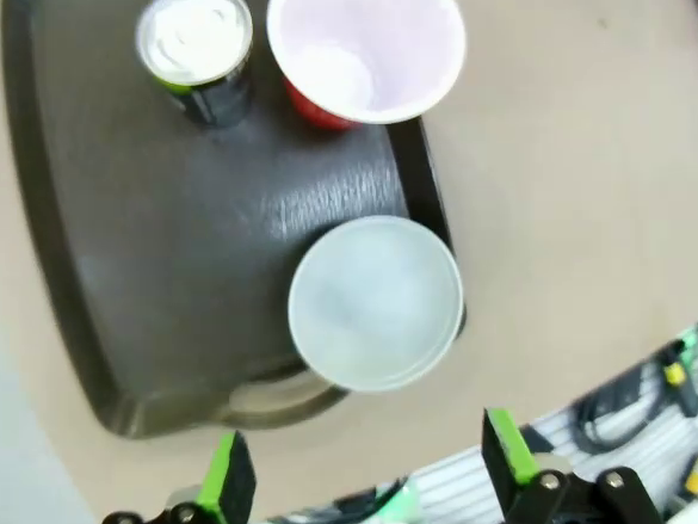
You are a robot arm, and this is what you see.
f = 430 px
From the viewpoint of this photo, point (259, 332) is 31 cm away.
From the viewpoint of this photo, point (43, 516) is 28 cm away.
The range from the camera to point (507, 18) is 33 cm.
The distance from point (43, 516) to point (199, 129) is 38 cm.
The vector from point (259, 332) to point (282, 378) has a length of 4 cm.
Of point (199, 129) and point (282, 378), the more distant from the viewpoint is point (282, 378).
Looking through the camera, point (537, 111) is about 36 cm away.
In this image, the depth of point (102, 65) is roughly 25 cm.
